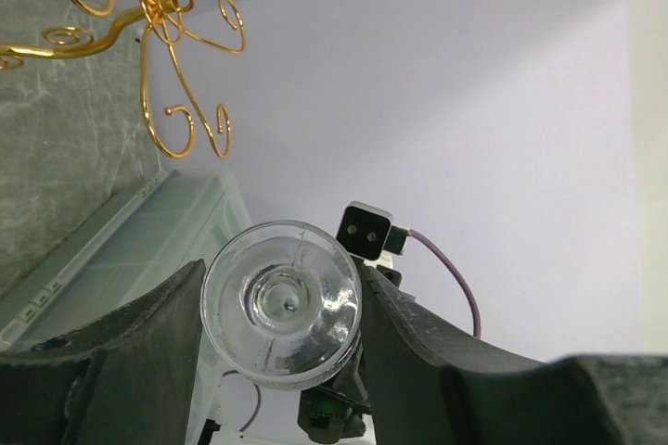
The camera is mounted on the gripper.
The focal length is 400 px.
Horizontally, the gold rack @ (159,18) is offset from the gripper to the left.
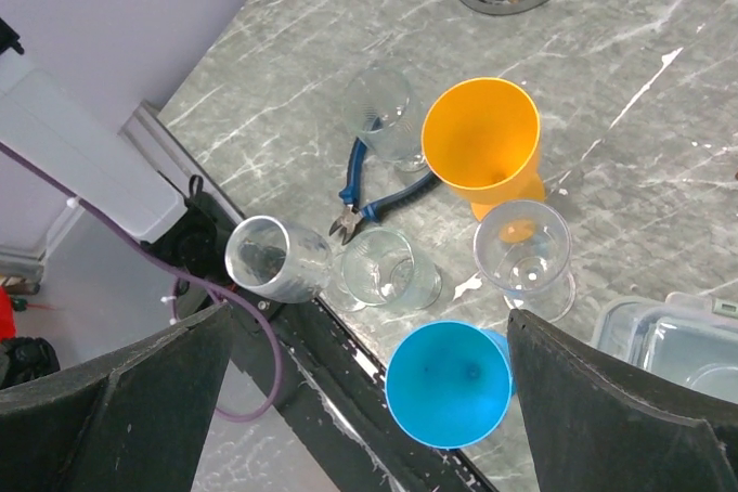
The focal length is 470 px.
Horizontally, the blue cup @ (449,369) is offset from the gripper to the right.
